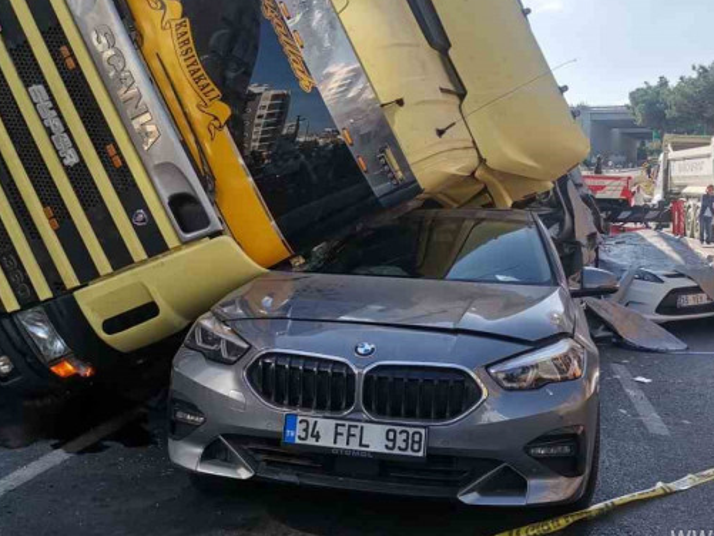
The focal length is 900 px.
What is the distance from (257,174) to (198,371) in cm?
123

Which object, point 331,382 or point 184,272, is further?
point 184,272

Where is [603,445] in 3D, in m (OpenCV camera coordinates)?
(1.44, 1.04, 5.15)

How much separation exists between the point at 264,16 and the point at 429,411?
92.1 inches

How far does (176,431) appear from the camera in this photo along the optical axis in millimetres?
3896

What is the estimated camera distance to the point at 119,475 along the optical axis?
15.0 ft

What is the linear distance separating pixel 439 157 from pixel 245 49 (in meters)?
1.24

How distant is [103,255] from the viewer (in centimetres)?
454

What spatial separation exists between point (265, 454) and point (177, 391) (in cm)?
51

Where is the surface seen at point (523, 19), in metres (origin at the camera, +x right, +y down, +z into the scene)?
(1.20, -1.79, 6.41)

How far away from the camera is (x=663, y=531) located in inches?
150

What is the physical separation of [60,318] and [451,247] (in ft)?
6.91

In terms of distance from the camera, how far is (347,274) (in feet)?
16.1

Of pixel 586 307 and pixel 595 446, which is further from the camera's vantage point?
pixel 586 307

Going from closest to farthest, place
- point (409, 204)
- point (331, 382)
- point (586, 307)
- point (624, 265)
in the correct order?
point (331, 382) < point (409, 204) < point (586, 307) < point (624, 265)

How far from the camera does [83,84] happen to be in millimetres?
4466

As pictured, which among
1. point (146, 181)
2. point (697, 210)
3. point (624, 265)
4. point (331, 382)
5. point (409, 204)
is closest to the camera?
point (331, 382)

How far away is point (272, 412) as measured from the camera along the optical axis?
11.9ft

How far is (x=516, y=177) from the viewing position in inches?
250

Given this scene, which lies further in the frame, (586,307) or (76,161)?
(586,307)

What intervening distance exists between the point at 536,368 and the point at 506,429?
0.32m

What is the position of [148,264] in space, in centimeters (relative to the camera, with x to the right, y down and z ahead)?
(-102, -2, 453)

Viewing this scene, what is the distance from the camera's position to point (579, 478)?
359cm
